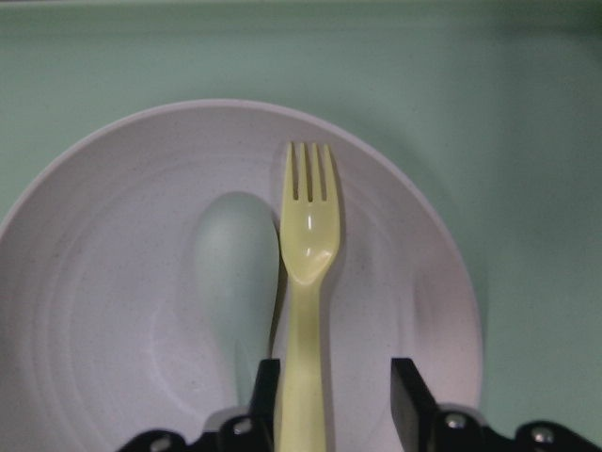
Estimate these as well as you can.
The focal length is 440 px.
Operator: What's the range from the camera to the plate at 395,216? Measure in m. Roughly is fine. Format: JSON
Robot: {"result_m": 0.17}
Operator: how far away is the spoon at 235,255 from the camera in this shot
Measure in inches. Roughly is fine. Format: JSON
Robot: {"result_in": 7}
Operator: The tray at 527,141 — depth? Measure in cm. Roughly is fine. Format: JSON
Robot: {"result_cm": 19}
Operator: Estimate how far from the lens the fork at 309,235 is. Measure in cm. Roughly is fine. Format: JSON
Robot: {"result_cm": 18}
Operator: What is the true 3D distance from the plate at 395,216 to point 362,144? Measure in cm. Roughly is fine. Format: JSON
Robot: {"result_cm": 3}
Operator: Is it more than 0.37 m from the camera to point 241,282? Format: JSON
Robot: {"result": false}
